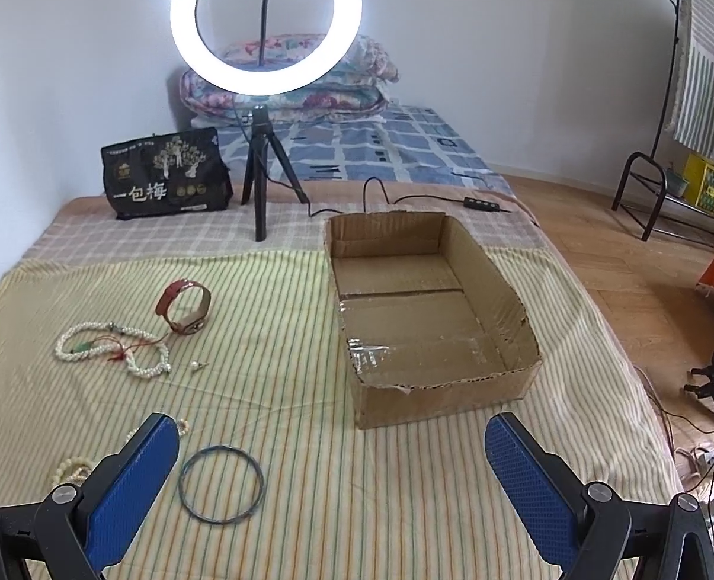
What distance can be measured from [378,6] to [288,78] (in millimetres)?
1286

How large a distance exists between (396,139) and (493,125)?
0.911 m

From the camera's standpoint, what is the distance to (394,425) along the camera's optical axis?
11.74 inches

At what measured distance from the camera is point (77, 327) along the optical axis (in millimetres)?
350

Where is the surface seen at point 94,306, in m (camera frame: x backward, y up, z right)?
(-0.386, -0.017, -0.341)

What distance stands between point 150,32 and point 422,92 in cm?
119.9

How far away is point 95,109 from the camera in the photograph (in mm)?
650

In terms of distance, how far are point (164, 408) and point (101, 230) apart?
0.439 m

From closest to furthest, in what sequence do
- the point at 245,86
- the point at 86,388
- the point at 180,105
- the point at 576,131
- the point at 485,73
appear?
the point at 86,388 → the point at 245,86 → the point at 180,105 → the point at 485,73 → the point at 576,131

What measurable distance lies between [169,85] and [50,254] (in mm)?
846

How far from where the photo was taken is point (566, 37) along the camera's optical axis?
4.147ft

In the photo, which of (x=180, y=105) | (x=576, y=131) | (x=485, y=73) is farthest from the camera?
(x=576, y=131)

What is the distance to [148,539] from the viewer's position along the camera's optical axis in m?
0.195

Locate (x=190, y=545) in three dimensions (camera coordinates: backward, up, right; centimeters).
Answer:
(-19.9, -18.7, -12.0)

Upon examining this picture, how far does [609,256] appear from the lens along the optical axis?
4.006 feet

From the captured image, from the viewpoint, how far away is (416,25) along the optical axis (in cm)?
131.6

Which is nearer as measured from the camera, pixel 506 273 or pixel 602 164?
pixel 506 273

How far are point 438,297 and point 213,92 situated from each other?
108.9 centimetres

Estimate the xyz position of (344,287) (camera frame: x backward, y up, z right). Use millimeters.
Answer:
(-426, 3, -14)

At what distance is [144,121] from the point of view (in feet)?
2.963

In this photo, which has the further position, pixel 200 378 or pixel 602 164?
pixel 602 164

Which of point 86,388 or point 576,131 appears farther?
point 576,131

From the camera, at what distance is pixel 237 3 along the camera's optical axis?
46.38 inches
